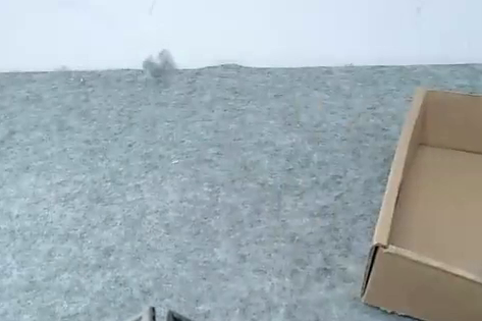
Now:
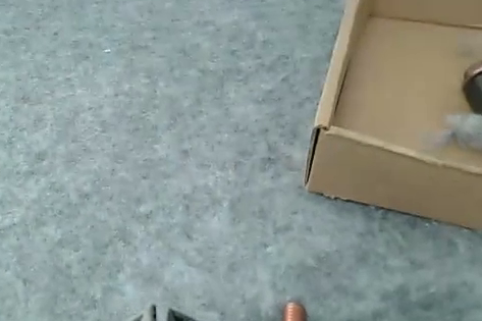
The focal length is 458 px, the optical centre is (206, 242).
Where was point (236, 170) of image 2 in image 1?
[292, 278]
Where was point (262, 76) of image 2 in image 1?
[317, 193]
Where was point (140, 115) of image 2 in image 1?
[201, 220]
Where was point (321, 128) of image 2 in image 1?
[379, 246]
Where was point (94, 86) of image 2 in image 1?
[161, 192]
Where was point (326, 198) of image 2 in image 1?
[383, 312]
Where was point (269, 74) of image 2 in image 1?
[324, 192]
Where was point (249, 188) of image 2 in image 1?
[304, 295]
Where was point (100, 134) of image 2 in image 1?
[164, 235]
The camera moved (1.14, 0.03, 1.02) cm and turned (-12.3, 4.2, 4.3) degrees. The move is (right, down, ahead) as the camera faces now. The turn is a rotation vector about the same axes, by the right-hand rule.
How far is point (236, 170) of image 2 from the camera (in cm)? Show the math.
In image 1: (292, 278)
Lens distortion: small
Without the rotation = (292, 278) rotated by (12.3, -4.2, -4.3) degrees = (257, 174)
Parallax in x = 257 - 236 = 21 px
Pixels from centre = 257 - 206 = 51 px
Depth = (focal length * move right - pixels from centre * move ahead) / parallax = (458 * 1.14 - 51 * 1.02) / 21 = (522.12 - 52.02) / 21 = 470.1 / 21 = 22.4 cm
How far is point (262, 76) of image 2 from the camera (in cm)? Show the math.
In image 1: (317, 193)
Lens distortion: small
Without the rotation = (317, 193) rotated by (12.3, -4.2, -4.3) degrees = (279, 84)
Parallax in x = 279 - 262 = 17 px
Pixels from centre = 279 - 206 = 73 px
Depth = (focal length * move right - pixels from centre * move ahead) / parallax = (458 * 1.14 - 73 * 1.02) / 17 = (522.12 - 74.46) / 17 = 447.66 / 17 = 26.3 cm
